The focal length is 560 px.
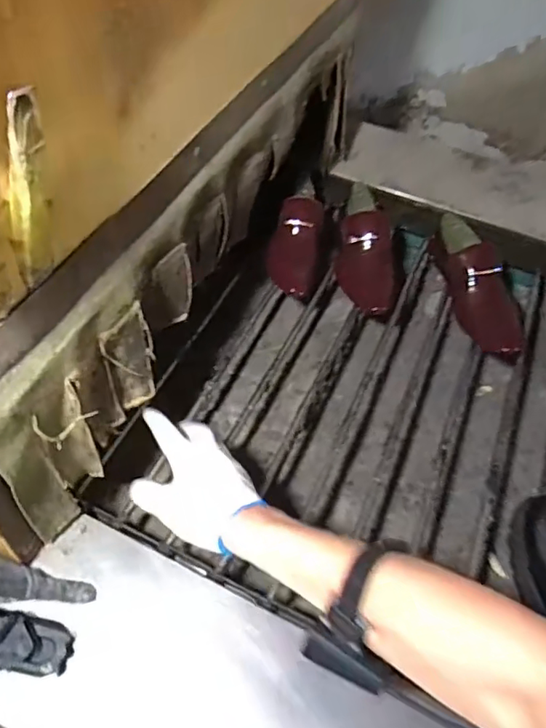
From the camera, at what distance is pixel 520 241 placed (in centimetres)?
108.0

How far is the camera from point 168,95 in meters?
0.498

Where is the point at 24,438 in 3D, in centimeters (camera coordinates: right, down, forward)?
(-21.1, 6.3, 45.9)

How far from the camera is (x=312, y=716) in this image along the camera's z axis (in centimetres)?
55.4

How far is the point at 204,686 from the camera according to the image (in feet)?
1.903

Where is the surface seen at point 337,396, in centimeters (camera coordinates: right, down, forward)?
(10.8, 5.7, 98.1)

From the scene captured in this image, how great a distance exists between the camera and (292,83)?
2.538 ft

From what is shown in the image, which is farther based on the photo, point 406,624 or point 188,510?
point 188,510

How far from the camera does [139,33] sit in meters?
0.432

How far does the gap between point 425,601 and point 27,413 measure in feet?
1.103

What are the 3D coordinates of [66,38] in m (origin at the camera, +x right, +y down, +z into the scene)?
(-0.136, -0.213, 0.365)

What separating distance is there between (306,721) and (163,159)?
0.563 metres

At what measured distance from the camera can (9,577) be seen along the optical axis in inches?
21.67

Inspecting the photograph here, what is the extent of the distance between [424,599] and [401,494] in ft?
1.627

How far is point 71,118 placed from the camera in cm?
39.2

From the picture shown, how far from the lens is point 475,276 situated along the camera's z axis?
92.7cm

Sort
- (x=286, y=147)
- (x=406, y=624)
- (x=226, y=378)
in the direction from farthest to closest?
1. (x=226, y=378)
2. (x=286, y=147)
3. (x=406, y=624)

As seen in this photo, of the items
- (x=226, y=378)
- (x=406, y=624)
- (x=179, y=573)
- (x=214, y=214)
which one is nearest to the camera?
(x=406, y=624)

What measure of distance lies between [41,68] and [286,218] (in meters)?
0.656

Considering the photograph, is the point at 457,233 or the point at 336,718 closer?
the point at 336,718

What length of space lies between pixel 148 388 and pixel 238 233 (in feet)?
0.953

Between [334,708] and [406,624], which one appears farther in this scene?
[334,708]

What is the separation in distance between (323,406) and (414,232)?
1.325 feet
